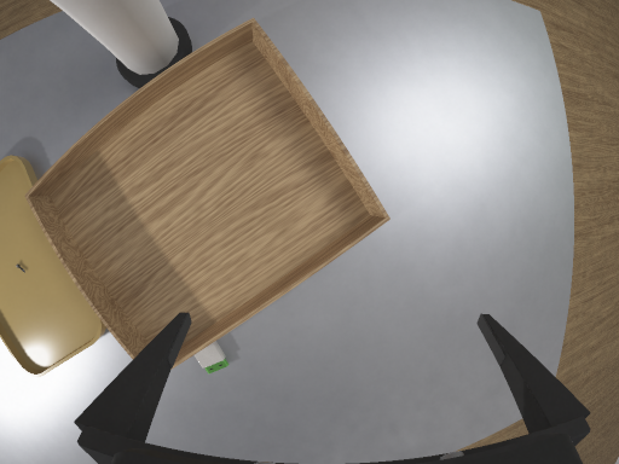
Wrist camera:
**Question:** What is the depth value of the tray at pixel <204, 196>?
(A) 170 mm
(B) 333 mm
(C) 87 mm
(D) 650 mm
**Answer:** B

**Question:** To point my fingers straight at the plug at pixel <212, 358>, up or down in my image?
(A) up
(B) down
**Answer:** B

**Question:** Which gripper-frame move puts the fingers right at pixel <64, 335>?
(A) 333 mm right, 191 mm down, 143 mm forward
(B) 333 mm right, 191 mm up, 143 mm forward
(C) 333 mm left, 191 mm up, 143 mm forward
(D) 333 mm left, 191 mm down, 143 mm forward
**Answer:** D

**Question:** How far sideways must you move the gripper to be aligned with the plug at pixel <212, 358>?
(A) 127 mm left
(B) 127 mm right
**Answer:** A

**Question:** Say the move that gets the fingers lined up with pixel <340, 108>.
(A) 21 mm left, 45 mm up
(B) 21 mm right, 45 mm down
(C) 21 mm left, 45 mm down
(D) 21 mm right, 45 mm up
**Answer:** D

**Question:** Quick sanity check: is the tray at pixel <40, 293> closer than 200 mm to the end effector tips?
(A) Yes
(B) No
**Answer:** B

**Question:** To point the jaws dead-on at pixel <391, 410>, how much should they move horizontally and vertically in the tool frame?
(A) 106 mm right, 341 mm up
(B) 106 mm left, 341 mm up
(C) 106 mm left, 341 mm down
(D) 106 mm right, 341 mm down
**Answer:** D

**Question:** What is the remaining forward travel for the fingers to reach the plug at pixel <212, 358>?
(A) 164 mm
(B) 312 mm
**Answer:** A

